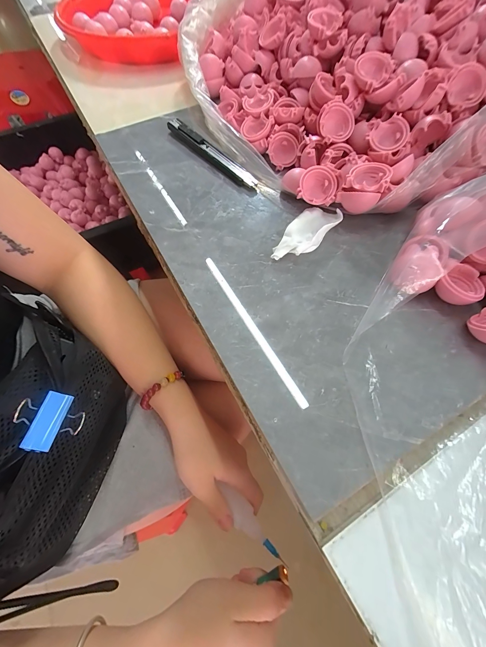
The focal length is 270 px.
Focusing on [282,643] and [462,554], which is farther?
[282,643]

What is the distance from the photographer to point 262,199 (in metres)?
0.24

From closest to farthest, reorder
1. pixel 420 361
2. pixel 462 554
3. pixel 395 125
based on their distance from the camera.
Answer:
pixel 462 554 < pixel 420 361 < pixel 395 125

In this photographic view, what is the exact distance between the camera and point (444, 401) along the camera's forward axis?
16.0cm

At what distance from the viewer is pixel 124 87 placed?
0.34 meters

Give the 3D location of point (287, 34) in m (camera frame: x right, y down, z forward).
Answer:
(0.045, -0.291, 0.269)

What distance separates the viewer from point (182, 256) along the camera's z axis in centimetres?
21.3

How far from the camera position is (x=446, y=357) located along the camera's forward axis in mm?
171

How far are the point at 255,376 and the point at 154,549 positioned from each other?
82.2cm

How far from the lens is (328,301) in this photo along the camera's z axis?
19.3 centimetres

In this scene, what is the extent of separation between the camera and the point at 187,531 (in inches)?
29.46

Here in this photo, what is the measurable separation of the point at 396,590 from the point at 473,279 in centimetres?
18.6

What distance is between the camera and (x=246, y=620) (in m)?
0.20

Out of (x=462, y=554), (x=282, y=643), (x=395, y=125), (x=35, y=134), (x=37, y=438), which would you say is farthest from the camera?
(x=282, y=643)

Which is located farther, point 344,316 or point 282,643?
point 282,643

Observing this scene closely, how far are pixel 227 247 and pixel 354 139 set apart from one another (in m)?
0.15

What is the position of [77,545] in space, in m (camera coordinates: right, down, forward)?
(-0.158, 0.212, 0.254)

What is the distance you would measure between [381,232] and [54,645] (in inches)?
16.14

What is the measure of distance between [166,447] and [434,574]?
0.24 metres

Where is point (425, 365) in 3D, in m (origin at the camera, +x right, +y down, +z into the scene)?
(0.115, 0.027, 0.169)

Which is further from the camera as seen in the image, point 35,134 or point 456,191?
point 35,134

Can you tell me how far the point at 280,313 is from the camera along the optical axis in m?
0.19

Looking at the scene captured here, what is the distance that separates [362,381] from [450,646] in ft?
0.37
